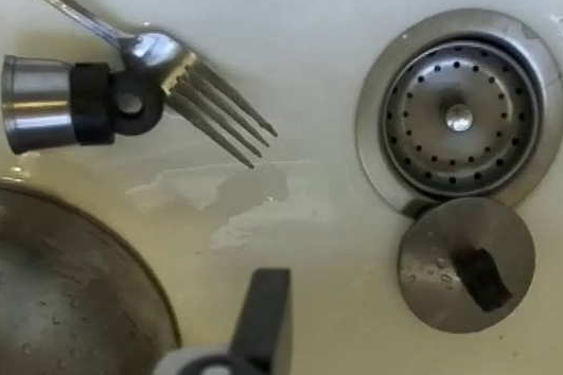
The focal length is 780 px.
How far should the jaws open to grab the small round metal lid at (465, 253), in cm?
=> Roughly 7.4 centimetres
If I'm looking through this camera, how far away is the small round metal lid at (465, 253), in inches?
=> Roughly 15.8 inches
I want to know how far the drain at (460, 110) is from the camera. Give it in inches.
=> Roughly 15.4 inches
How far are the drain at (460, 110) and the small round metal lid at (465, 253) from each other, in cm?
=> Roughly 7.3 centimetres
